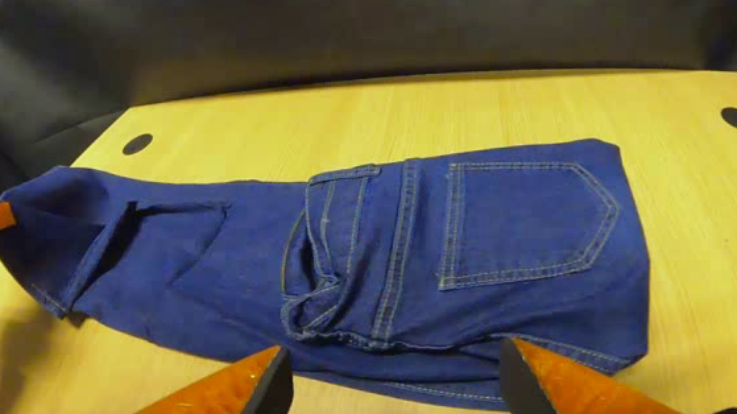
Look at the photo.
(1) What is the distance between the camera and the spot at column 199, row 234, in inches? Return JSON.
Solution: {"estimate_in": 15.7}
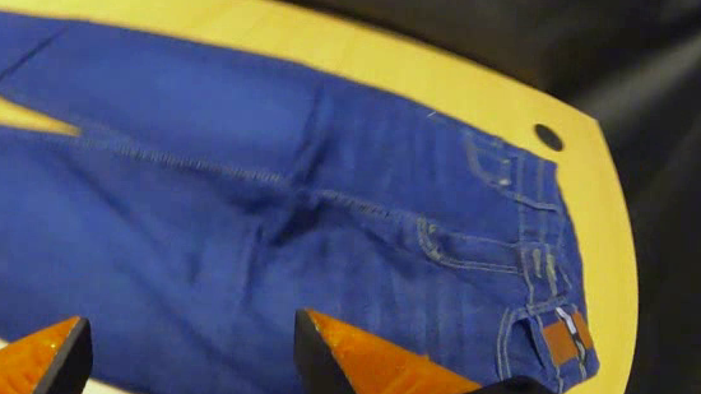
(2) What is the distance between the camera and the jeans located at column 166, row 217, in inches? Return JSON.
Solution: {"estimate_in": 10.5}
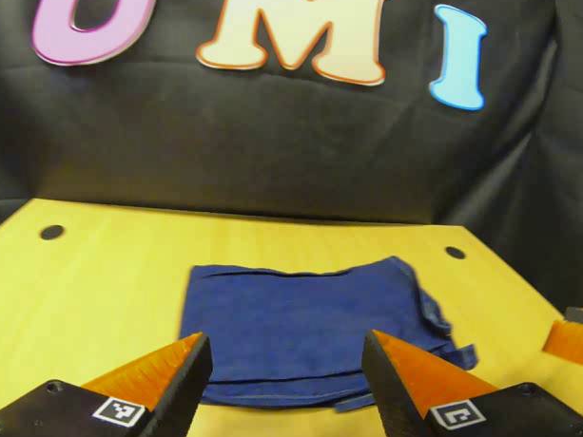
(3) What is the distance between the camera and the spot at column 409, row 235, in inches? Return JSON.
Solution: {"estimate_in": 25.4}
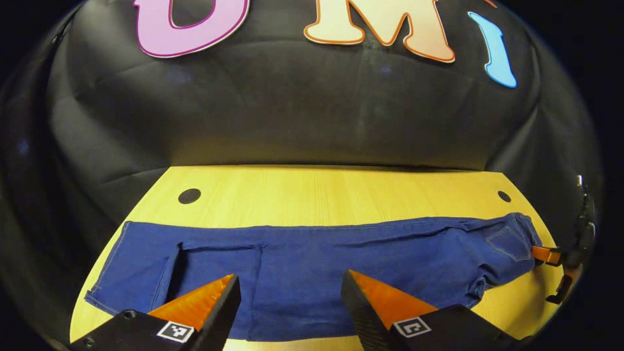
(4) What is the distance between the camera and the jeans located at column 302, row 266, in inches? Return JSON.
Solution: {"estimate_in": 10.2}
